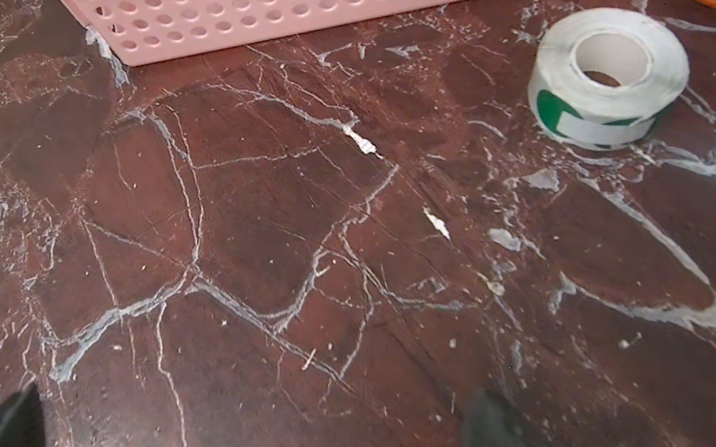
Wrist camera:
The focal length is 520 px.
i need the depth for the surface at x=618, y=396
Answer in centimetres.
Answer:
Estimated at 22.4 centimetres.
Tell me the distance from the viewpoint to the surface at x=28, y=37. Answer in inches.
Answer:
The surface at x=28, y=37 sits about 12.6 inches away.
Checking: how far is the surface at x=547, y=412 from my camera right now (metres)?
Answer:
The depth is 0.223 metres.
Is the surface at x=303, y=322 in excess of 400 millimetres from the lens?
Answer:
no
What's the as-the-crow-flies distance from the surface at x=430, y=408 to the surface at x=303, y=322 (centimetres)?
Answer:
approx 5.8 centimetres
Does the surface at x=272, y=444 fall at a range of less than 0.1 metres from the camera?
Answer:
no
